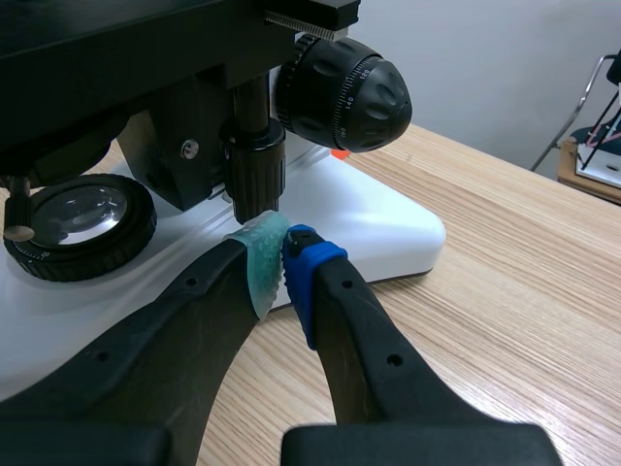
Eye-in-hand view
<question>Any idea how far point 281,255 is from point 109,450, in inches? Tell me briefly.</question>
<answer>Straight line: 3.3 in.</answer>
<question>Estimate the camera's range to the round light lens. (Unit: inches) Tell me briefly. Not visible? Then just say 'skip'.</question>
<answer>Somewhere near 7.0 in.</answer>
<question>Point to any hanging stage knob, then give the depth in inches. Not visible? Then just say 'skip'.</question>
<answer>255,161, 6.0 in</answer>
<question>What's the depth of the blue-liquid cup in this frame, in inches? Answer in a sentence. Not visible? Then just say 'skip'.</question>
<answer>skip</answer>
